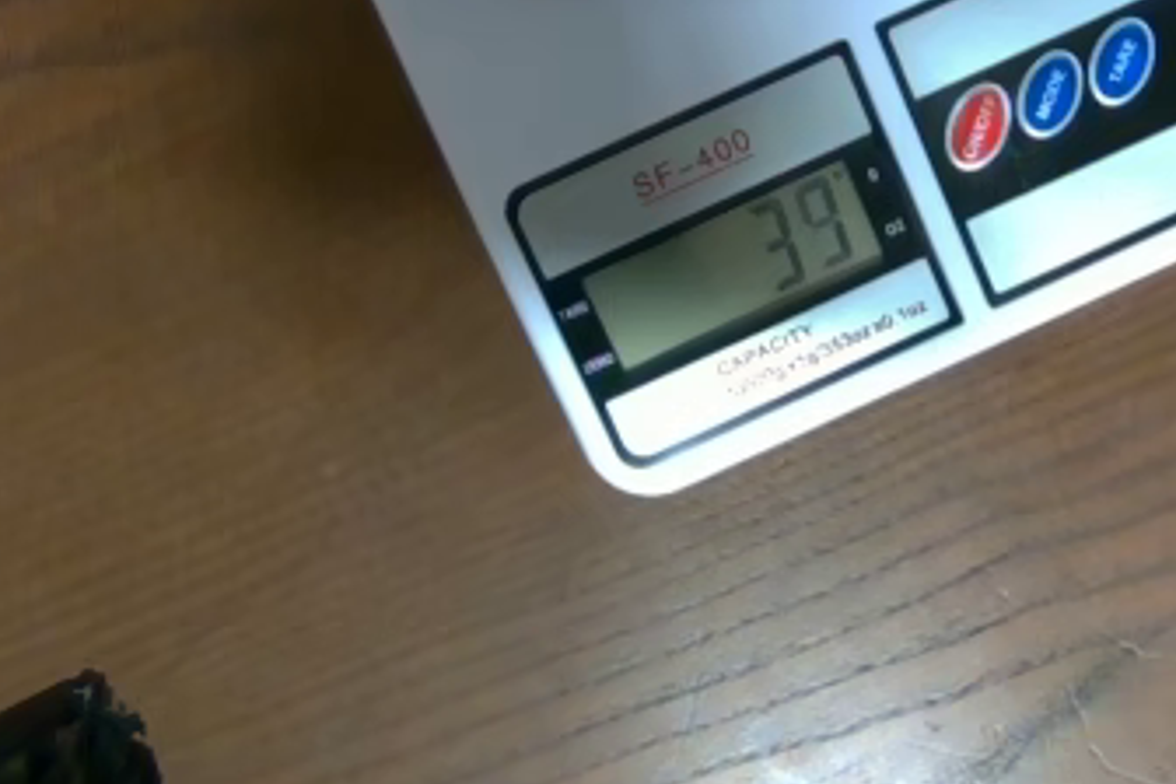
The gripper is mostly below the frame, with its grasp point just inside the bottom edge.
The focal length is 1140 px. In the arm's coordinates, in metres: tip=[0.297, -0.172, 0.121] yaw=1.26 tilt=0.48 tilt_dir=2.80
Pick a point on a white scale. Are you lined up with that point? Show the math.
White scale: pixel (862, 68)
Going straight down, the gripper lands at: (665, 548)
Offset right in the picture ~ 0.034 m
Offset up in the picture ~ 0.089 m
Picture right, in the arm's axes = (cos(yaw), sin(yaw)) = (cos(1.26), sin(1.26)) = (0.306, 0.952)
Picture up, in the arm's axes = (-sin(yaw), cos(yaw)) = (-0.952, 0.306)
Move = offset right * picture right + offset up * picture up = 0.034 * (0.306, 0.952) + 0.089 * (-0.952, 0.306) = (-0.074, 0.060) m
Goal = tip + move = (0.297, -0.172) + (-0.074, 0.060) = (0.223, -0.112) m
Length of the move = sqrt((-0.074)**2 + 0.060**2) = 0.095 m
Lined up (within 0.02 m)? 0.095 >= 0.02, so no
